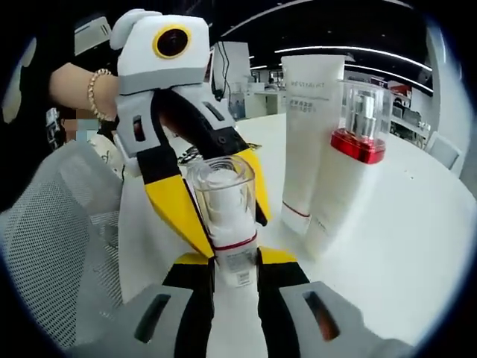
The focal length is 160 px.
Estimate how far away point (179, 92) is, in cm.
11.0
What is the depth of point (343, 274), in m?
0.115
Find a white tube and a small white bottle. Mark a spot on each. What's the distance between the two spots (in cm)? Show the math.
White tube: at (311, 74), depth ~ 9.4 cm
Small white bottle: at (222, 180), depth ~ 7.4 cm
Gap in the image plane ~ 10.7 cm
Depth gap = 9.4 - 7.4 = 2.0 cm
Straight-line distance = sqrt(gap in the image plane**2 + depth gap**2) = sqrt(10.7**2 + 2.0**2) = 10.9 cm
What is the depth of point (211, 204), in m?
0.075
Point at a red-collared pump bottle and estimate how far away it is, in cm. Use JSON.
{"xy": [352, 159], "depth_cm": 7.8}
